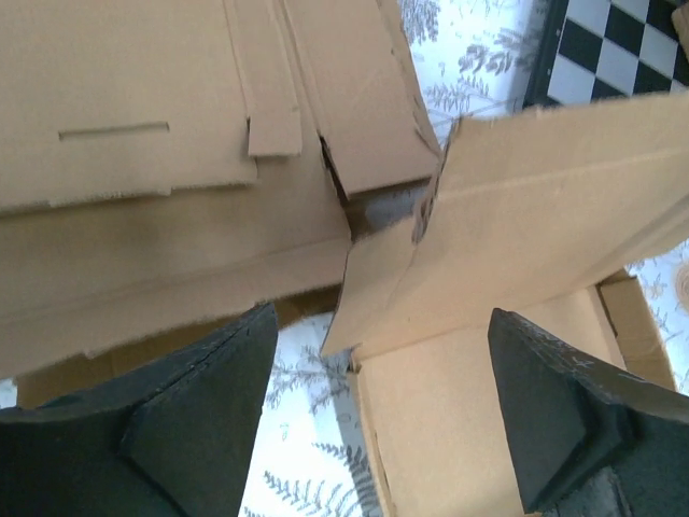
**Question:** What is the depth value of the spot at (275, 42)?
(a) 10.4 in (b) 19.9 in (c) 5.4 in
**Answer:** (a) 10.4 in

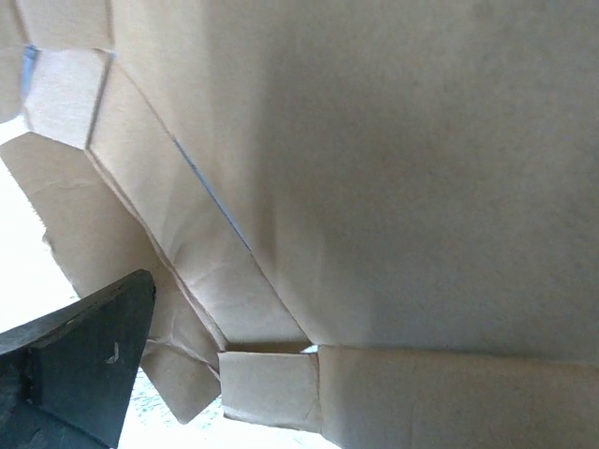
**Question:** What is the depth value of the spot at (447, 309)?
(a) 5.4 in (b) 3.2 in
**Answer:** (b) 3.2 in

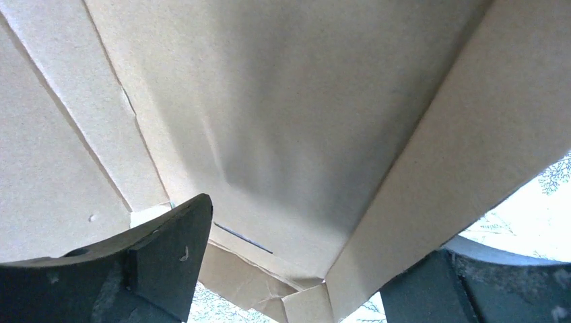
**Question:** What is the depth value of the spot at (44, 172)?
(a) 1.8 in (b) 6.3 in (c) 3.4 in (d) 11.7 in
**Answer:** (b) 6.3 in

